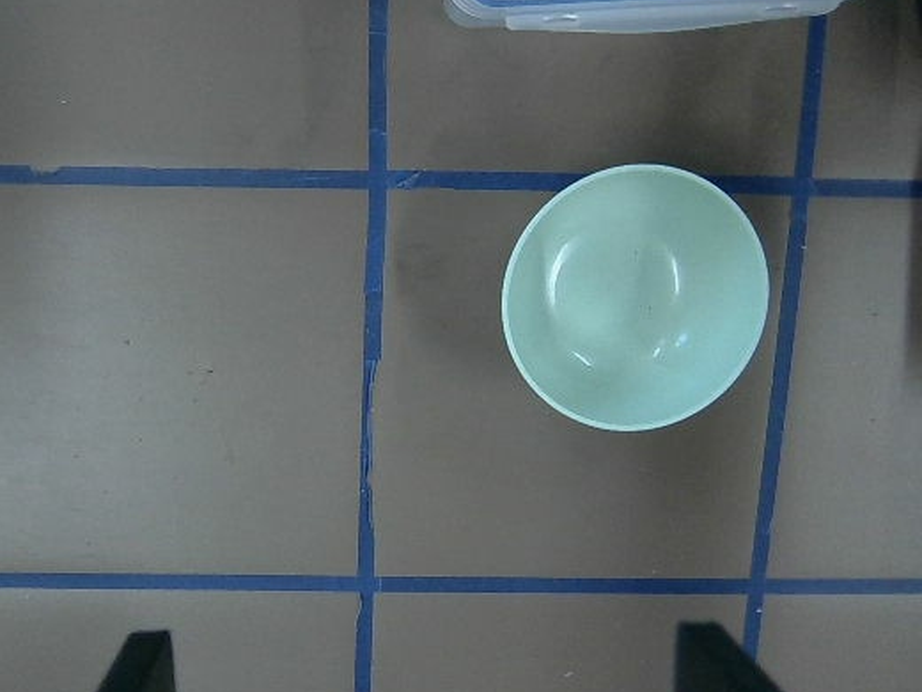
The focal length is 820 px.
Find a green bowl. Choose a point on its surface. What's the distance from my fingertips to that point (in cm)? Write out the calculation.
Where the fingertips would meet: at (418, 644), depth ≈ 16.0 cm
Green bowl: at (635, 277), depth ≈ 46.3 cm
Ahead = object depth − fingertip depth = 46.3 − 16.0 = 30.3 cm
Right of the fingertips ≈ 14.4 cm
Down from the fingertips ≈ -9.7 cm
Total distance = √(ahead² + right² + down²) = √(30.3² + 14.4² + (-9.7)²) = 34.9 cm
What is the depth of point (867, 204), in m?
0.462
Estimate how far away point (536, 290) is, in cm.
45.7
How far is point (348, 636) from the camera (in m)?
0.504
